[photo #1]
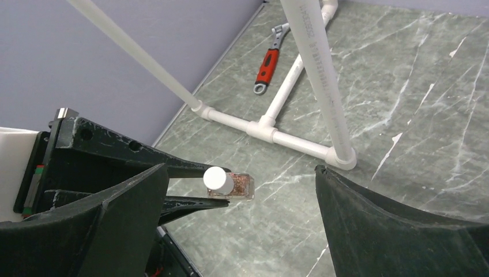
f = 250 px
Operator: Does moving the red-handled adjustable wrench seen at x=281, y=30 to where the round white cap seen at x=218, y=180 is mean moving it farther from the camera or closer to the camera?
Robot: closer
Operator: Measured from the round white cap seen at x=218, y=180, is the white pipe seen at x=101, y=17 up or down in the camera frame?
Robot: up
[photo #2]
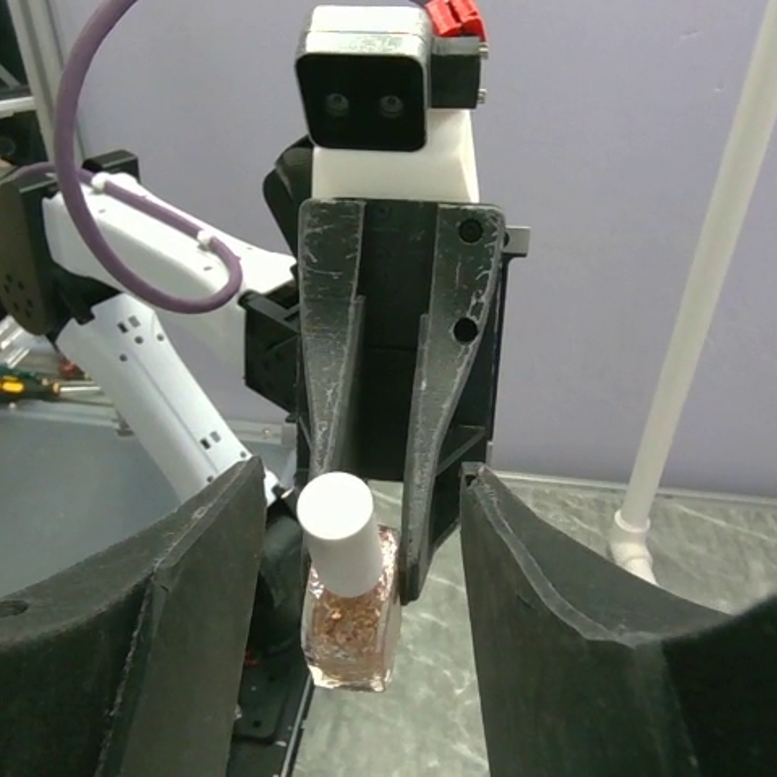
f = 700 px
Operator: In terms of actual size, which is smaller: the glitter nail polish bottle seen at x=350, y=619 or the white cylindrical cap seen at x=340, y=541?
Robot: white cylindrical cap
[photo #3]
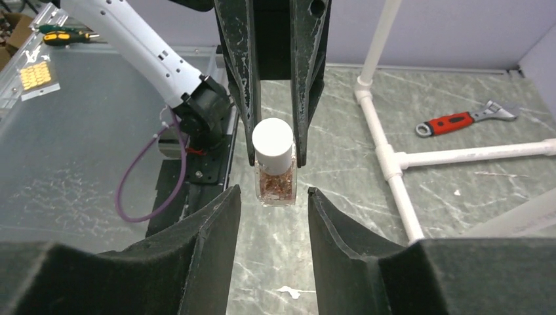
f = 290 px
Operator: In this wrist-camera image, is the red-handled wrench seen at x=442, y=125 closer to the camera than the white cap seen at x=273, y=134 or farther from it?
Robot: farther
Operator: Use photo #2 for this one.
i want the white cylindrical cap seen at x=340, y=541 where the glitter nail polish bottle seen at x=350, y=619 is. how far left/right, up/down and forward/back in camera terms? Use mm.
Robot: right: 1, down: 23 and forward: 24
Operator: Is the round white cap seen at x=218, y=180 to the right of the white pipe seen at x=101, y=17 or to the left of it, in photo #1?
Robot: right
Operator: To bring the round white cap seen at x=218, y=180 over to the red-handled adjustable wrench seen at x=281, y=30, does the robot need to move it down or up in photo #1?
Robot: up
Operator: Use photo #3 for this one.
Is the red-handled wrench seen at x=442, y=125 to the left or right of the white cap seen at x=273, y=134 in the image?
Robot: right
